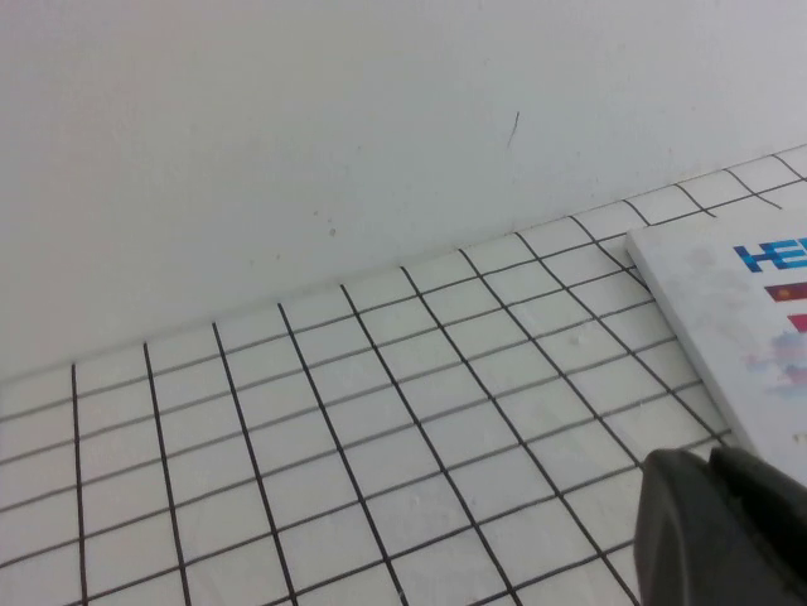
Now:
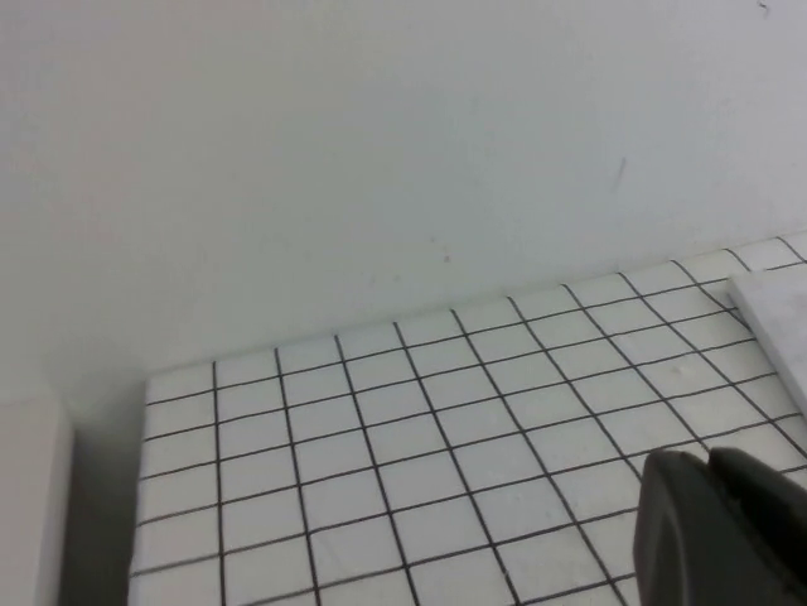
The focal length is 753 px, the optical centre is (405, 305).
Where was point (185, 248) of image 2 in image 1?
[20, 242]
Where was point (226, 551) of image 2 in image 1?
[90, 596]
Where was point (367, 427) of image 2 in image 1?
[249, 430]
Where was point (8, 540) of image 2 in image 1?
out of view
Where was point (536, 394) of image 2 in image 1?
[432, 378]
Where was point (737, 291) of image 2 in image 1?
[635, 247]
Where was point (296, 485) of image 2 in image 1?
[170, 508]
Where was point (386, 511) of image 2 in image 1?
[270, 531]
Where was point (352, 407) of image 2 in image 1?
[233, 407]
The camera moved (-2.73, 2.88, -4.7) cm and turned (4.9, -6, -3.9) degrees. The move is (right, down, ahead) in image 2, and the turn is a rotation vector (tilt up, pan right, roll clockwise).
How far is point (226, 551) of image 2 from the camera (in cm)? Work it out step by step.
Match in image 1: (90, 596)
Lens distortion: small
Corrected for the turn = (90, 596) rotated by (-4.9, 6, 3.9) degrees = (149, 640)
Parallax in y = 640 - 551 = 89 px
Pixels from centre = 640 - 305 = 335 px
Depth = (focal length * move down - pixels from centre * move ahead) / parallax = (753 * 2.88 - 335 * (-4.7)) / 89 = (2168.64 - (-1574.5)) / 89 = 3743.14 / 89 = 42.1 cm
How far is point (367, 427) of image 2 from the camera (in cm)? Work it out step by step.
Match in image 1: (249, 430)
Lens distortion: small
Corrected for the turn = (249, 430) rotated by (-4.9, 6, 3.9) degrees = (318, 486)
Parallax in y = 486 - 427 = 59 px
Pixels from centre = 486 - 305 = 181 px
Depth = (focal length * move down - pixels from centre * move ahead) / parallax = (753 * 2.88 - 181 * (-4.7)) / 59 = (2168.64 - (-850.7)) / 59 = 3019.34 / 59 = 51.2 cm
